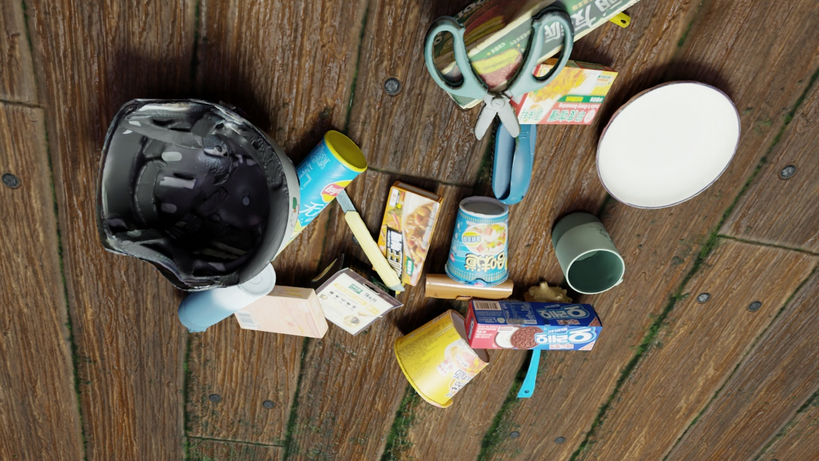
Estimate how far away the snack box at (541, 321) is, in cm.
92.8
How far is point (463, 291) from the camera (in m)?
0.91
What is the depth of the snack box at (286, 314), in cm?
93.4
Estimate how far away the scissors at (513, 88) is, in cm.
62.8
